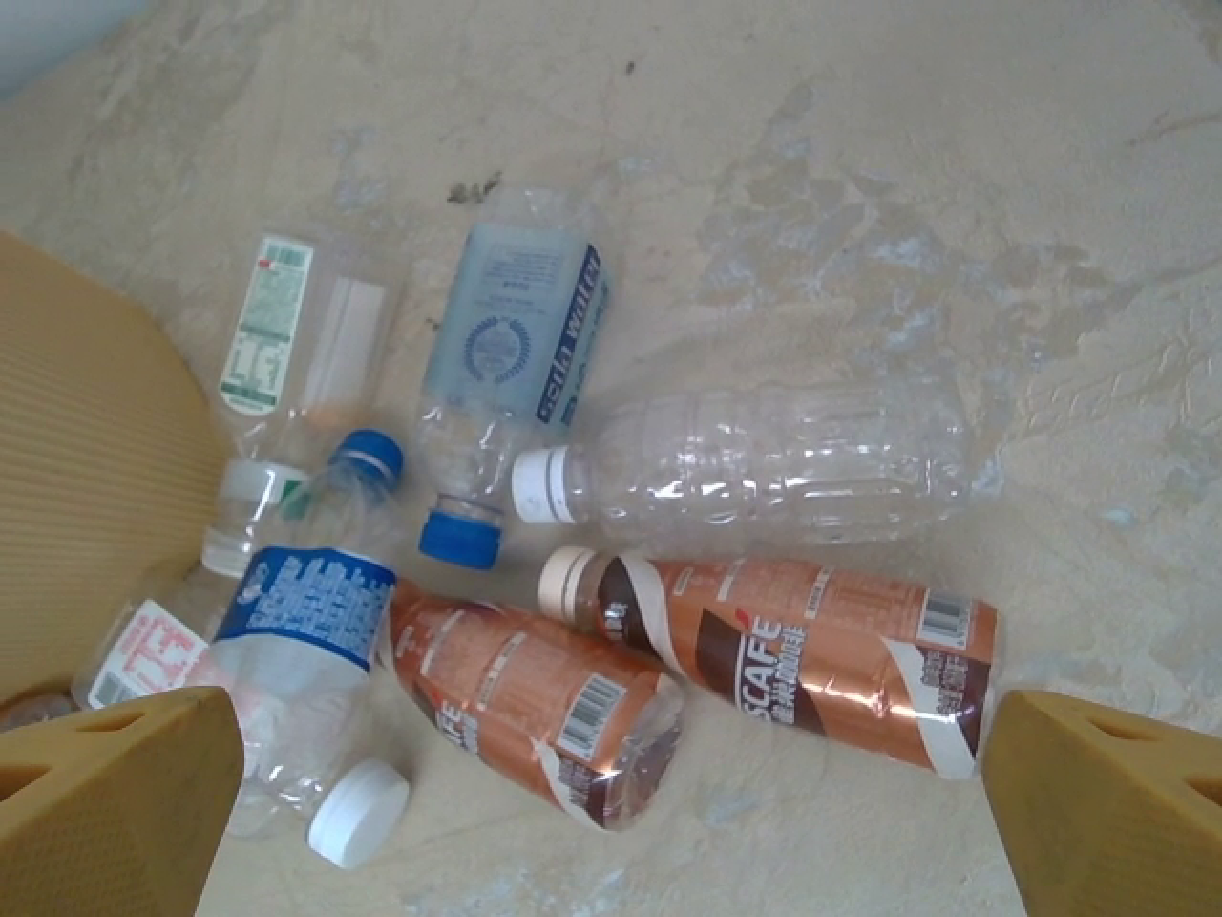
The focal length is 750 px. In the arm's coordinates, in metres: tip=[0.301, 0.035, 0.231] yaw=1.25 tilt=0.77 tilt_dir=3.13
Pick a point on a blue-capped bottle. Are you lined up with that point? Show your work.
Blue-capped bottle: at (531, 281)
Spot straight below the gripper: (756, 683)
Error right in the image ≈ -0.083 m
Error up in the image ≈ 0.155 m
Image right, in the arm's axes = (cos(yaw), sin(yaw)) = (cos(1.25), sin(1.25)) = (0.315, 0.949)
Image up, in the arm's axes = (-sin(yaw), cos(yaw)) = (-0.949, 0.315)
Move = error right × image right + error up × image up = -0.083 × (0.315, 0.949) + 0.155 × (-0.949, 0.315) = (-0.173, -0.030) m
New position = tip + move = (0.301, 0.035) + (-0.173, -0.030) = (0.128, 0.005) m
Distance to move = √((-0.173)² + (-0.030)²) = 0.176 m
Lined up (within 0.02 m)? 0.176 ≥ 0.02, so no
